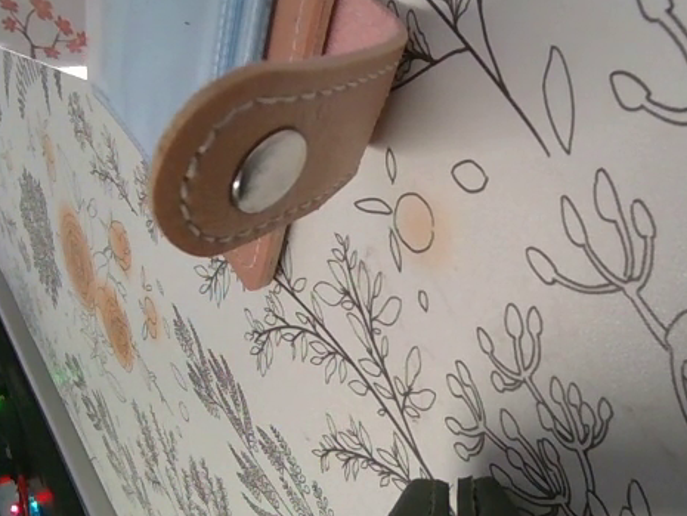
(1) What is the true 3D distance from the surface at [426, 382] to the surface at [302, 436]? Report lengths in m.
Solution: roughly 0.049 m
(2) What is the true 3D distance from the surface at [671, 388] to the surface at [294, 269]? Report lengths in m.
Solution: roughly 0.078 m
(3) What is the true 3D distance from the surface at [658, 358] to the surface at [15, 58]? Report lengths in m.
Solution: roughly 0.281 m
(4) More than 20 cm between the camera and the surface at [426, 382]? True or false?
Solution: false
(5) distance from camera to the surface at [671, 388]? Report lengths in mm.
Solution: roughly 64 mm
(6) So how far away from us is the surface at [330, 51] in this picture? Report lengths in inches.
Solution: roughly 3.8 in
